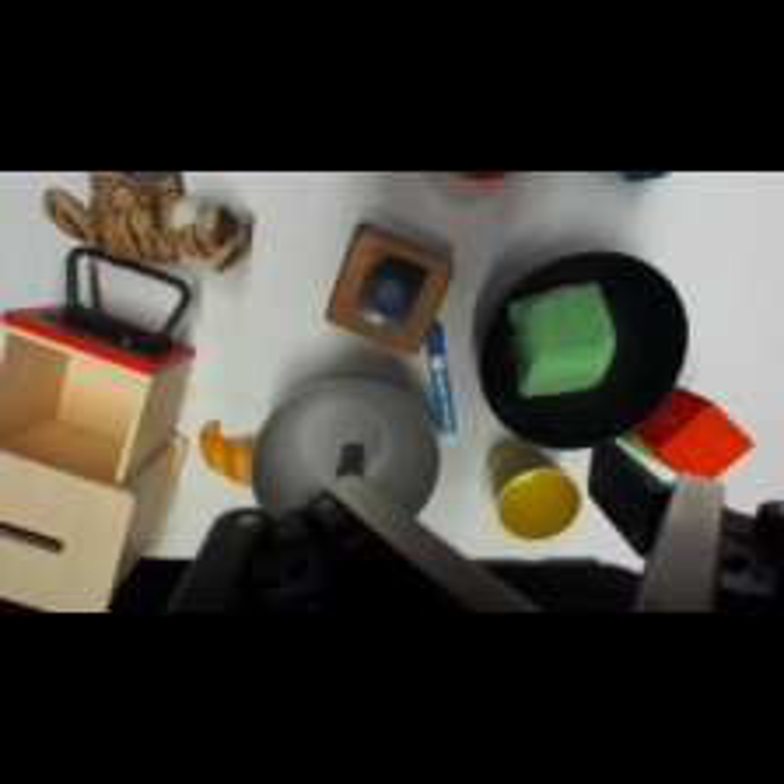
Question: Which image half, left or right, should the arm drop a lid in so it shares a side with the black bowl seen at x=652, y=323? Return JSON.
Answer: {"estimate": "right"}

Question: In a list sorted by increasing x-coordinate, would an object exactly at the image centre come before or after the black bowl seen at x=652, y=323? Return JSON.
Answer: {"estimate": "before"}

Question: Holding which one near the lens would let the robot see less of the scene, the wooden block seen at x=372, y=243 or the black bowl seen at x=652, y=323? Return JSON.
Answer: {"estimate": "the black bowl"}

